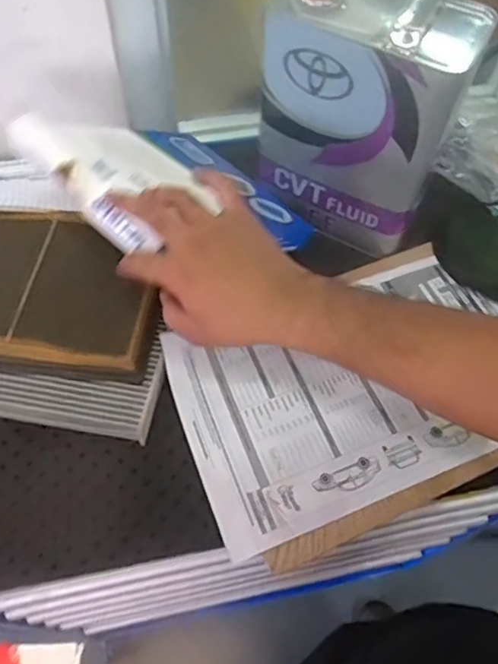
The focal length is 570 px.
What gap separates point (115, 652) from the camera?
1191mm

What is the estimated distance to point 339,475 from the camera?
0.497 meters

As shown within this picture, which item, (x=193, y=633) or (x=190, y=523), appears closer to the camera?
(x=190, y=523)

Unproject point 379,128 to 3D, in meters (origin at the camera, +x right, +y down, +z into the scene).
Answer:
(0.114, -0.178, 0.490)

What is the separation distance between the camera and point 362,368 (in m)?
0.409

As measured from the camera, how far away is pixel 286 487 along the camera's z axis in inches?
19.36

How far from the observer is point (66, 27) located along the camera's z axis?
0.543 m

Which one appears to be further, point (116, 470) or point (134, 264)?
point (116, 470)

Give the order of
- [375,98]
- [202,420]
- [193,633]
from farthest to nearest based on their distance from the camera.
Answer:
[193,633] → [202,420] → [375,98]

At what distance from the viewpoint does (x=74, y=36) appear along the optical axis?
55.1cm

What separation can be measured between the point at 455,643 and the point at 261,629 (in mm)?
917

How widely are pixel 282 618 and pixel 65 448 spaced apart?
967 millimetres

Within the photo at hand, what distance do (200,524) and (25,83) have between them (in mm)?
479

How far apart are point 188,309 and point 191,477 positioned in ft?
0.554

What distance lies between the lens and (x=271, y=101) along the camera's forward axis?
0.534m

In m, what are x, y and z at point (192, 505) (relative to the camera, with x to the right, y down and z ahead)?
(-0.048, 0.149, 0.499)

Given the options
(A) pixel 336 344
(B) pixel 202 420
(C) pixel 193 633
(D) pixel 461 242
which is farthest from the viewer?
(C) pixel 193 633

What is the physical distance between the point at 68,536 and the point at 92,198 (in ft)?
0.921

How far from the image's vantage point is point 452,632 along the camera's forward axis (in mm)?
469

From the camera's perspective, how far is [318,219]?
2.062 feet

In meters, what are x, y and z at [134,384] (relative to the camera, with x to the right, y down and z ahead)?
(-0.103, 0.047, 0.519)

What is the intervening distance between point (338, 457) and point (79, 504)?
22.6 centimetres

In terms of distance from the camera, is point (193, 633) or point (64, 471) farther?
point (193, 633)
